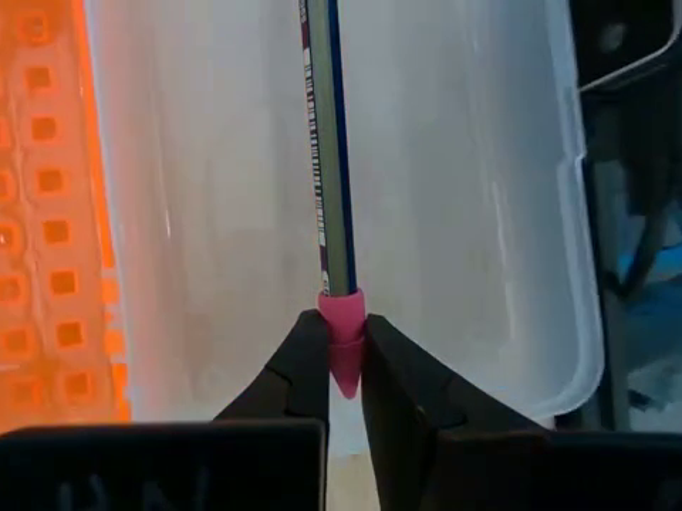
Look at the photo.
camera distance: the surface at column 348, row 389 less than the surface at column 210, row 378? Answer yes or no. yes
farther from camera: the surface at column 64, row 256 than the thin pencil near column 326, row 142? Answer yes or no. yes
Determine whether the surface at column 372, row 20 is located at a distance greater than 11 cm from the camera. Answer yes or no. yes
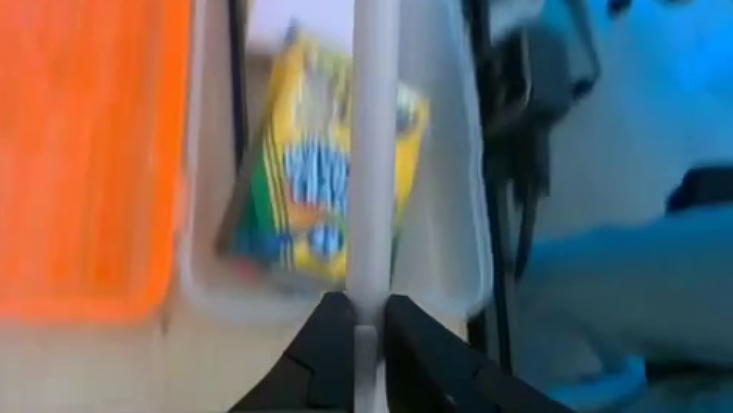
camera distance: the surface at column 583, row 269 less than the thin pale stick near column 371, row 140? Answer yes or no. no
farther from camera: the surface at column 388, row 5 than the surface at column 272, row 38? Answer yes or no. no
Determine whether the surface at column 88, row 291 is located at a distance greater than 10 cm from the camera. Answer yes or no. yes
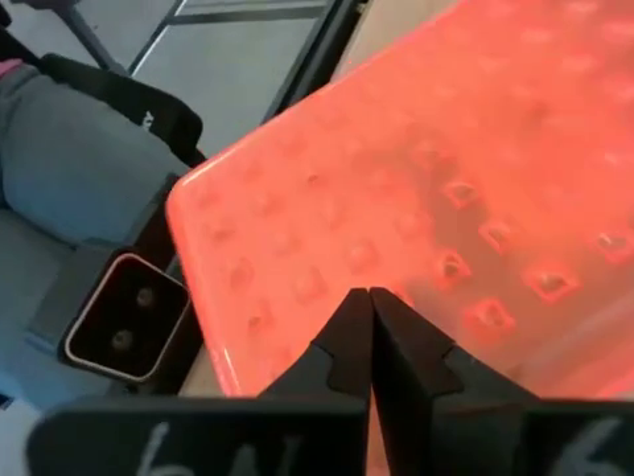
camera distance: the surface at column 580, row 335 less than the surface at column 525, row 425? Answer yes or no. no
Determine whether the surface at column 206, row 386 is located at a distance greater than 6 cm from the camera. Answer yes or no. yes
